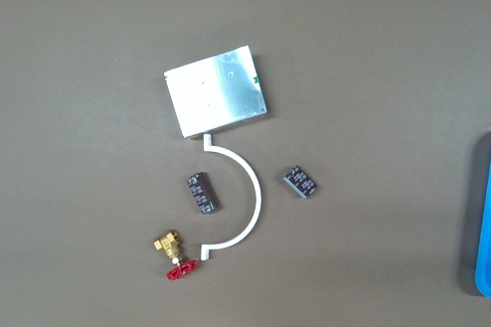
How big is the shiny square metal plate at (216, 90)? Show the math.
True size ≈ 12.8 cm
Edge pixels: (174, 105), (257, 79)
Size in the image = √((257 − 174)² + (105 − 79)²) = 87 px
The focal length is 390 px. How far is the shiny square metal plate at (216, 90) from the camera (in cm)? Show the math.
Distance = focal length × true size / size in the image = 390 × 12.8 / 87 = 57.4 cm
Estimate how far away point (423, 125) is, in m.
0.59
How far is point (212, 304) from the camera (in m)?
0.65
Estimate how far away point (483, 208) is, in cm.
60.8
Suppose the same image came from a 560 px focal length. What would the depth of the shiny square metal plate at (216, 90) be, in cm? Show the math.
Distance = focal length × true size / size in the image = 560 × 12.8 / 87 = 82.4 cm
